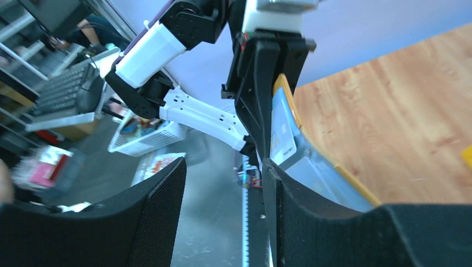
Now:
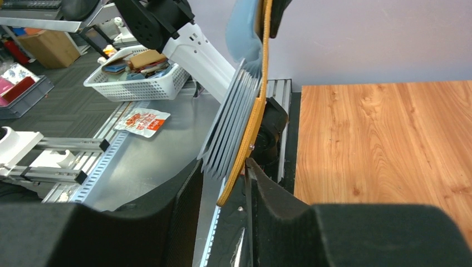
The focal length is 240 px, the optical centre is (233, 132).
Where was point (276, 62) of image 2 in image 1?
hidden
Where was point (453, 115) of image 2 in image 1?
[425, 74]
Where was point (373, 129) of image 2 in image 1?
[358, 111]
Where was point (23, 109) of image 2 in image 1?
[67, 184]
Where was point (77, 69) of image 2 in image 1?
[99, 133]
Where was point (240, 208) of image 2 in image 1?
[263, 216]
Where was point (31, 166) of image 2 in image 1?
hidden
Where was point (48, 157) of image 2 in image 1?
hidden
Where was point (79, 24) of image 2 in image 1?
[93, 113]
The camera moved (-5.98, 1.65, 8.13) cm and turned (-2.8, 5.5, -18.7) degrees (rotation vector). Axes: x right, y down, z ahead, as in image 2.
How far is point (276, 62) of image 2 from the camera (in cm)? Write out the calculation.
Match in image 1: hidden, so can't triangulate
Estimated depth ≈ 71.1 cm
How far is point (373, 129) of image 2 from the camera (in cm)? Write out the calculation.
Match in image 1: (358, 111)
Lens distortion: small
With the camera's turn undone = (358, 111) rotated by (2.8, -5.5, 18.7) degrees = (332, 136)
Disparity in x = 332 - 373 = -41 px
Pixels from centre = 332 - 233 = 99 px
Depth = (focal length · move right - pixels from centre · move ahead) / disparity = (240 · (-5.98) - 99 · 8.13) / (-41) = (-1435.2 - 804.87) / (-41) = -2240.07 / (-41) = 54.6 cm
